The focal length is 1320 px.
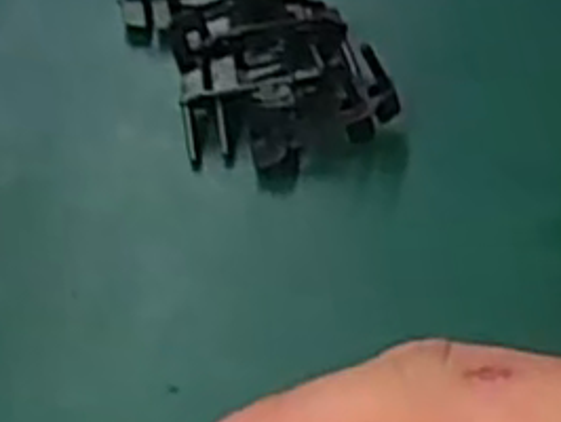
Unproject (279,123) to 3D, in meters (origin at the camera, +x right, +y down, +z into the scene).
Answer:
(0.000, -0.024, 0.365)

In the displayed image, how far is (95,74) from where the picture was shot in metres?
0.382

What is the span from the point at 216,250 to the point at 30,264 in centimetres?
5.0

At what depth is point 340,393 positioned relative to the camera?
8.51 inches

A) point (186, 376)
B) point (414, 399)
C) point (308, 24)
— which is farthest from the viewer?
point (308, 24)

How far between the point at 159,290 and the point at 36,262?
0.035 m

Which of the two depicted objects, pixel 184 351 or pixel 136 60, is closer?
pixel 184 351

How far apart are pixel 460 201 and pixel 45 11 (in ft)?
0.444

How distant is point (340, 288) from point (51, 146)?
9.3 centimetres

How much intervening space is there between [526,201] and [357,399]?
14.9 centimetres

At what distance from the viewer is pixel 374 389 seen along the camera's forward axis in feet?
0.705

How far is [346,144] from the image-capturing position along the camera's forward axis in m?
0.362

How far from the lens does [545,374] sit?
0.214 metres

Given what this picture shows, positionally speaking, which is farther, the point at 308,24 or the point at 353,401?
the point at 308,24

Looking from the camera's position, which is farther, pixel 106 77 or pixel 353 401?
pixel 106 77

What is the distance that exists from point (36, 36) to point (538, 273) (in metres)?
0.160

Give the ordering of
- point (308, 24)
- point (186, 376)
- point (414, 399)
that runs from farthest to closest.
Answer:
point (308, 24)
point (186, 376)
point (414, 399)

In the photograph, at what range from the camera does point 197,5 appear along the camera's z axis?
38.0cm

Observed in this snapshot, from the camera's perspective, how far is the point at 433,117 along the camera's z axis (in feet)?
1.193

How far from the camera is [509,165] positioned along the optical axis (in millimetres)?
355

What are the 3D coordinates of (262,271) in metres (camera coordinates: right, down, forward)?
(-0.005, 0.016, 0.352)

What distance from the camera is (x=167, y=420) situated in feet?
1.072

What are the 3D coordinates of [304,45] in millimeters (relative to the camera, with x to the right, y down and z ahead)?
(7, -46, 371)
